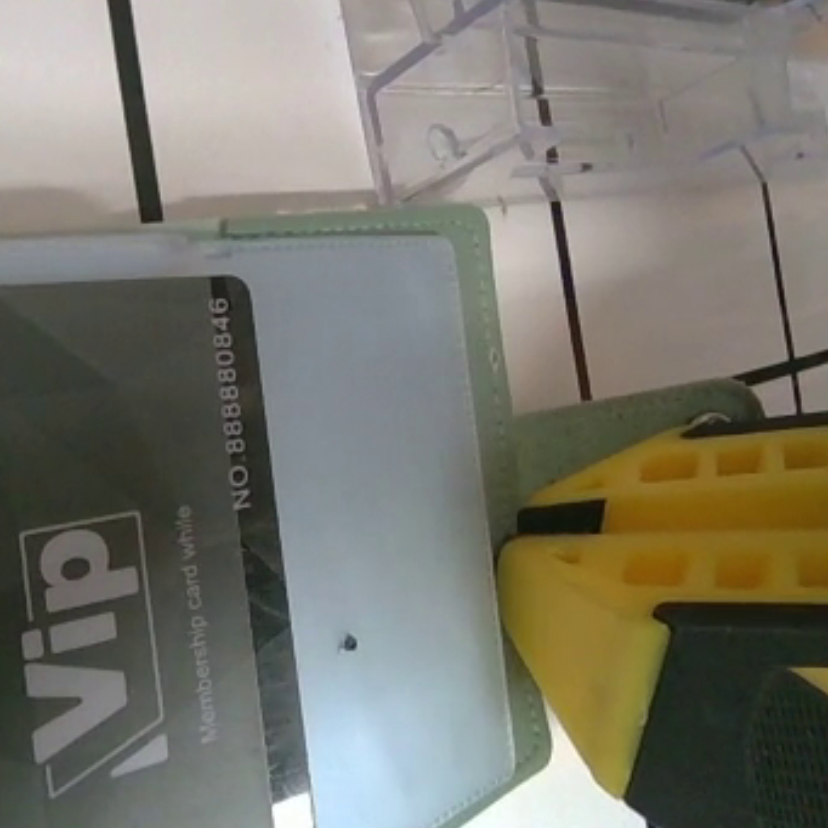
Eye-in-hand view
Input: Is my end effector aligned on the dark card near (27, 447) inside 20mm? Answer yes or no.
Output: no
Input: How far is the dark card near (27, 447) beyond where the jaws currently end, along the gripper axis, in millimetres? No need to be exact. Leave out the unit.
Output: 24
